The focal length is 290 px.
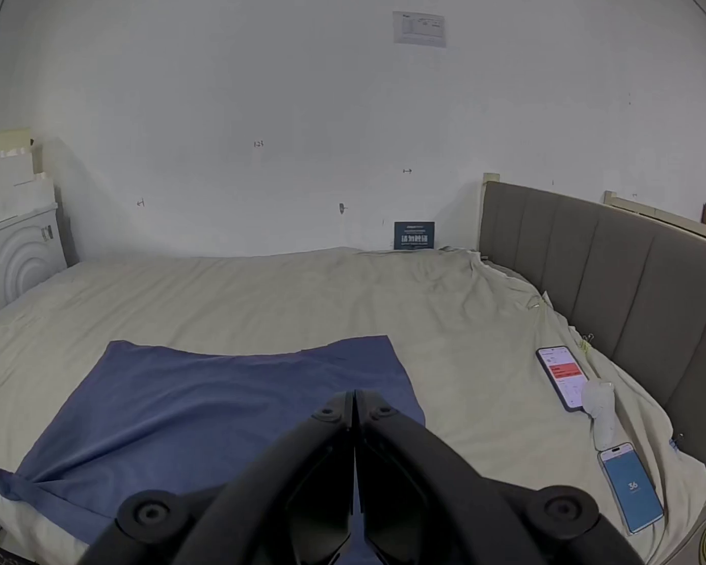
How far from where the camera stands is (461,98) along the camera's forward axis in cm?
99.1

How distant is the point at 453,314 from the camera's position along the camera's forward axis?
0.669 m

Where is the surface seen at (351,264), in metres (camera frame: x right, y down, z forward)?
(-0.005, -0.062, 1.024)

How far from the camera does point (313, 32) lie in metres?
0.873

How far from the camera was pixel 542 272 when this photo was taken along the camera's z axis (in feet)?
2.224

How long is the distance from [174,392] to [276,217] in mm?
885

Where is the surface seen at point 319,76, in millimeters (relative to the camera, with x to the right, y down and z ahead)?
(-139, -814, 956)

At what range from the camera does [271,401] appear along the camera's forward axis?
437 millimetres

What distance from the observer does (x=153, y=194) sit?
43.93 inches

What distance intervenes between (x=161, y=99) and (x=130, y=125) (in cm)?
21.9

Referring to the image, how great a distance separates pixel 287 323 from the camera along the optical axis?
66.1cm

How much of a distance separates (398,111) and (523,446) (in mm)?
1156

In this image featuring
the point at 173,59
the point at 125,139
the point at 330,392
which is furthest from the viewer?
the point at 125,139

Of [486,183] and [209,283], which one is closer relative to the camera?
[209,283]

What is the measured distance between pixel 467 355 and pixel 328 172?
35.06 inches

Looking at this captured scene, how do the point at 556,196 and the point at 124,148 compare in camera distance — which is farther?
the point at 124,148

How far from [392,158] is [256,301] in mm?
773

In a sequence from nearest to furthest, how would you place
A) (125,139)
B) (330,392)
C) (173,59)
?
(330,392) < (173,59) < (125,139)

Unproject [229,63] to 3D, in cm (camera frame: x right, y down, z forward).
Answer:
(-52.7, -90.6, 90.8)

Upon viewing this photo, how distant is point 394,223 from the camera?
120.1 cm

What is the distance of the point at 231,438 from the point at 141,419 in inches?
6.71

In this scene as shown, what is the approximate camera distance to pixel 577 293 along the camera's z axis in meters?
0.533

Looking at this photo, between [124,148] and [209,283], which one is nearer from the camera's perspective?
[209,283]
